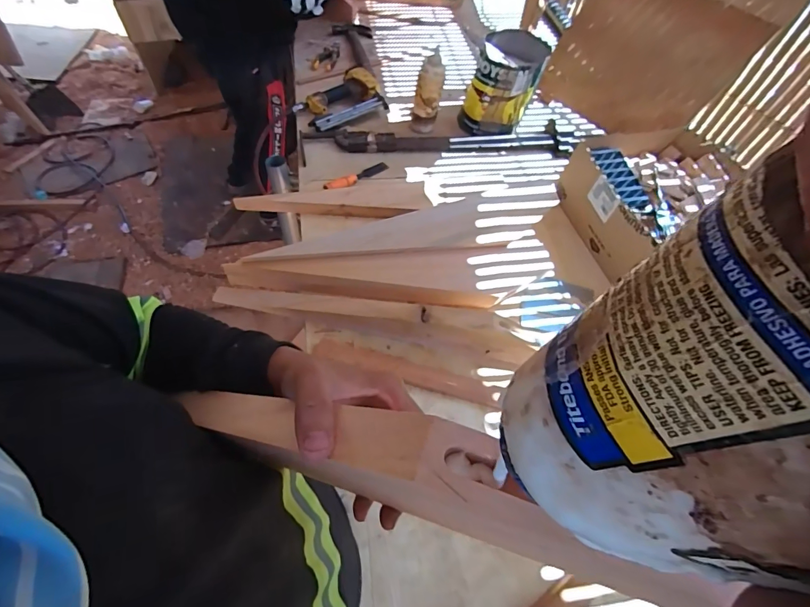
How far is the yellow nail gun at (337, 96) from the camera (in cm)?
106.8
